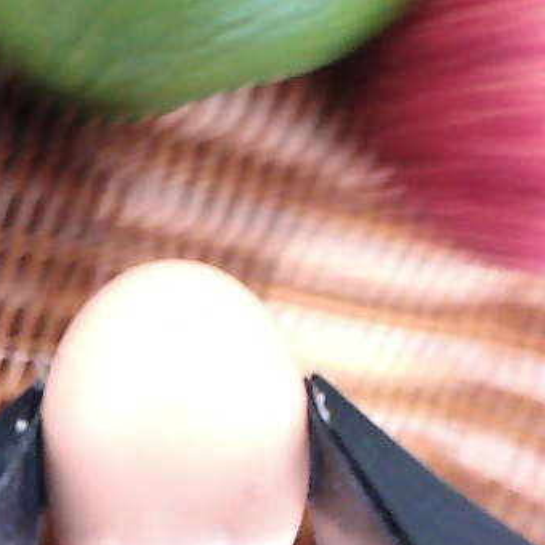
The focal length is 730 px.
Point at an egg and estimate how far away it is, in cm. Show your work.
Position in the image: (173, 409)
Endpoints: (44, 436), (306, 436)
Size in pixels = 306 - 44 = 262 px
Real size ~ 4.0 cm
Depth = focal length * real size / size in pixels = 730 * 4.0 / 262 = 11.1 cm
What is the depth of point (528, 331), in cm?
17.5
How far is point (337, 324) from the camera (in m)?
0.18
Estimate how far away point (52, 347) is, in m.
0.17
